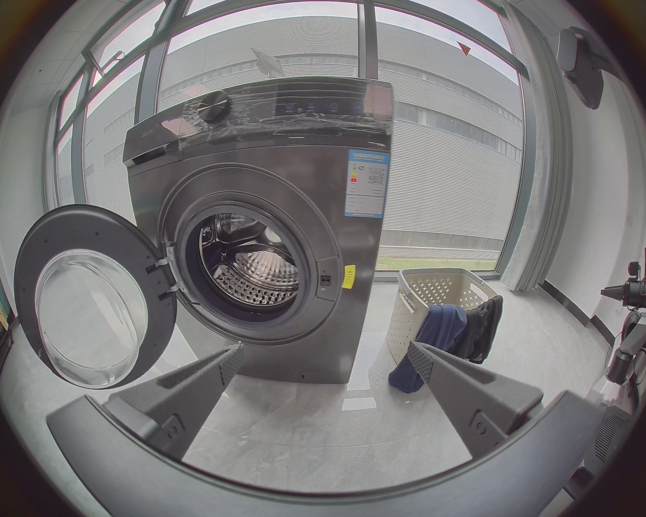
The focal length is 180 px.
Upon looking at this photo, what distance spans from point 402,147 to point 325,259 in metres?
0.989

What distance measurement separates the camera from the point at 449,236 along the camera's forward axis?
1142 mm

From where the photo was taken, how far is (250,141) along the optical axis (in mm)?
239

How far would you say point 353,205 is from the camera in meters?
0.284

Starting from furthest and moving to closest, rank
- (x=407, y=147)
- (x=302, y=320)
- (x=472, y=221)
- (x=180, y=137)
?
(x=472, y=221) > (x=407, y=147) > (x=302, y=320) > (x=180, y=137)

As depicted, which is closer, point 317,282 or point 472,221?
point 317,282

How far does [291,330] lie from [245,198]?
333mm

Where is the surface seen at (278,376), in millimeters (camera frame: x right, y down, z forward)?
(-158, 417, 531)

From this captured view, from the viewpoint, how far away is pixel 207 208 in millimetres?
295

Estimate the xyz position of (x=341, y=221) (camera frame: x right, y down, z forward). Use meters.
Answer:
(0.031, -0.062, 0.297)

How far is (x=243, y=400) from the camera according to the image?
1.553ft

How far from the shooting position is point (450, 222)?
1.091 meters

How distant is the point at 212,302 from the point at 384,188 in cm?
48.8

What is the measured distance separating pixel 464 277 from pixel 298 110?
0.861 metres

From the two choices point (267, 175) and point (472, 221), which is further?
point (472, 221)

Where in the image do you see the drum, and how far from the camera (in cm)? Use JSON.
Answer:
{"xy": [245, 265], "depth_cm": 68.0}

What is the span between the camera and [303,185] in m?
0.273

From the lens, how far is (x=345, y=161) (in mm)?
253
